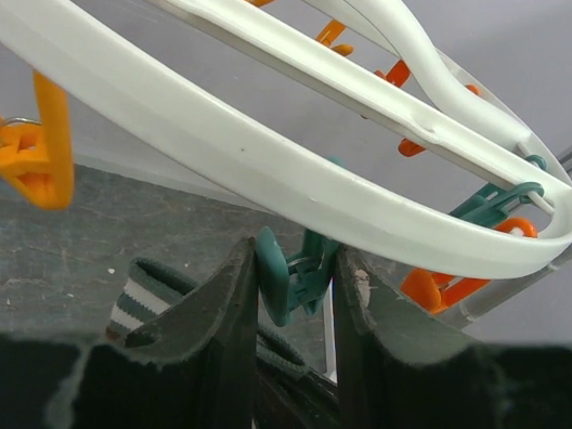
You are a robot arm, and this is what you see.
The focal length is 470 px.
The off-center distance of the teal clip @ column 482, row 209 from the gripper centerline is 8.7 cm right.
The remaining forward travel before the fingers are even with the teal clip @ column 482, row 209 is 5.2 cm.
